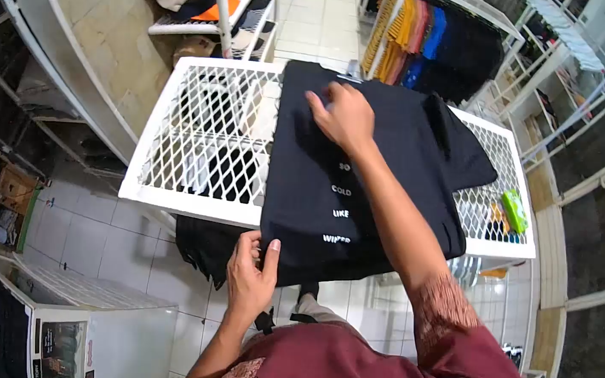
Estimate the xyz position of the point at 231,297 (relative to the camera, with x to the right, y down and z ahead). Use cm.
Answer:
(-10.8, 16.7, 37.1)

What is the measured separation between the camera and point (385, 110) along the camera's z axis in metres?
0.57

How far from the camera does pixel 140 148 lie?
45.9 centimetres

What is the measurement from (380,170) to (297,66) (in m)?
0.34

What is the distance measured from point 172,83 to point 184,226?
36.9 cm

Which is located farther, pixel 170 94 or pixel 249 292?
pixel 170 94

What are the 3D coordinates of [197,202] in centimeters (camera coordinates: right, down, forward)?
(-18.5, 2.4, 43.9)

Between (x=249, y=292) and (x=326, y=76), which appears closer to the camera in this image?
(x=249, y=292)

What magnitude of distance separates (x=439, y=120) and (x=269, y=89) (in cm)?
39.5

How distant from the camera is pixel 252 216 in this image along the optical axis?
442 mm

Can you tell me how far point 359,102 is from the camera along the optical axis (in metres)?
0.41

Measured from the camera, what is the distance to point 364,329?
134.1cm

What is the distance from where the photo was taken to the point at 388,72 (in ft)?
5.75

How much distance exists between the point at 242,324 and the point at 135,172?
1.144 ft

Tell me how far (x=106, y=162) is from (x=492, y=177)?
4.508 feet

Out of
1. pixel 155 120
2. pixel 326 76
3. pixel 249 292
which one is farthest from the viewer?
pixel 326 76

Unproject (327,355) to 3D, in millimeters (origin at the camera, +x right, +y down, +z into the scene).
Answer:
(36, 224, 300)

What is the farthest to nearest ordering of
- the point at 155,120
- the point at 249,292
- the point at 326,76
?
the point at 326,76 > the point at 155,120 > the point at 249,292

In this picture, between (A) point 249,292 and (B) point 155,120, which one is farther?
(B) point 155,120

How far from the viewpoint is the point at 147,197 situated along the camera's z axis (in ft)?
1.39

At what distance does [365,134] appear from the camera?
1.315 feet

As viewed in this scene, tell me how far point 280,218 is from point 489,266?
0.69 meters

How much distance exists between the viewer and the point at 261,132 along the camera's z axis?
511 millimetres
